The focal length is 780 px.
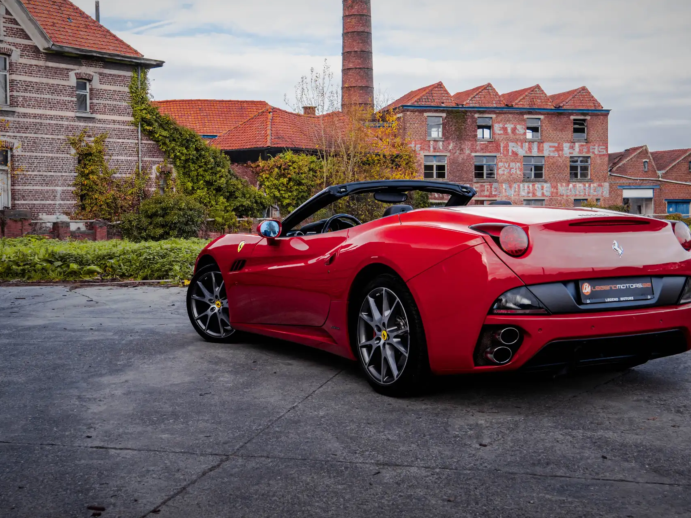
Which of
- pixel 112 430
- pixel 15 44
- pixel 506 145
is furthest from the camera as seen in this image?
pixel 506 145

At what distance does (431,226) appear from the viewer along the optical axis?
4.34 meters

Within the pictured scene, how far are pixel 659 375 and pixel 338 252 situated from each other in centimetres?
218

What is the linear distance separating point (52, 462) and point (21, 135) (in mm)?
27304

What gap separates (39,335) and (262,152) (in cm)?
3898

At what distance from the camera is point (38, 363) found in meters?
5.65

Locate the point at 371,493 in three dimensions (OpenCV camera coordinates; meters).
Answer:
(0.10, 0.89, 2.99)

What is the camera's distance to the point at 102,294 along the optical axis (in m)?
10.6

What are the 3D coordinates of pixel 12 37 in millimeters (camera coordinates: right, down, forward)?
(-12128, -8053, 27819)

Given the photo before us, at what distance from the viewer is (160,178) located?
101 ft

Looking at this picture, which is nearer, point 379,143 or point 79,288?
point 79,288

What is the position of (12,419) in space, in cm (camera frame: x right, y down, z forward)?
(-175, 84, 408)

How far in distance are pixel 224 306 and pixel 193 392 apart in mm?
1787

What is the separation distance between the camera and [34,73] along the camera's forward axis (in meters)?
28.3

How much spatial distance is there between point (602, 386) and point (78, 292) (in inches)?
318

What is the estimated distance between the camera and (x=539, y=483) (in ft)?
10.2

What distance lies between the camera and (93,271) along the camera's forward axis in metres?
12.9

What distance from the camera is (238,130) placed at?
48254 millimetres

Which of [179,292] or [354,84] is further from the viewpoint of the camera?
[354,84]

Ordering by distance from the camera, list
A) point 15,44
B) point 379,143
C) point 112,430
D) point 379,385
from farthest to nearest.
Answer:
point 379,143 > point 15,44 > point 379,385 > point 112,430

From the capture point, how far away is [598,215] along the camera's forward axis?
4.28 meters

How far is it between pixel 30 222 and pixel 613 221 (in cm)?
2690
